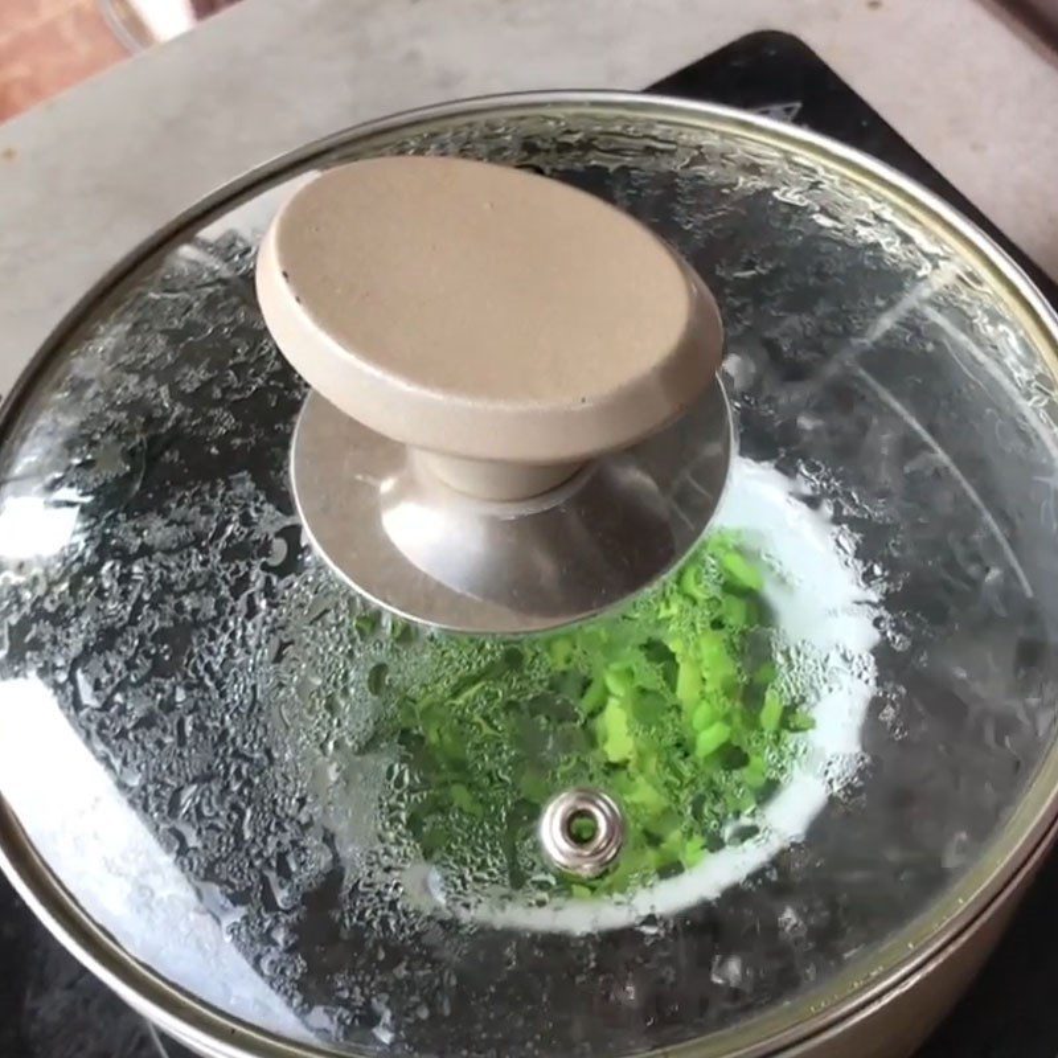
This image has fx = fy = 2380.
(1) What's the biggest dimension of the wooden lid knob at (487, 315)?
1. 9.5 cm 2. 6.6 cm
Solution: 2. 6.6 cm
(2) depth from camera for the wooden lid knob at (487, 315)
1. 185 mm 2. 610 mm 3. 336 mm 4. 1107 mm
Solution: 3. 336 mm
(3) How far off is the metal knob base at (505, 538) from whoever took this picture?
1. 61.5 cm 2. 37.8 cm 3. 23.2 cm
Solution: 2. 37.8 cm
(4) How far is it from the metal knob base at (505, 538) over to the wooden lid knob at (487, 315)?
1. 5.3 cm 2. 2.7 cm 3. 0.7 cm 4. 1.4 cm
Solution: 1. 5.3 cm
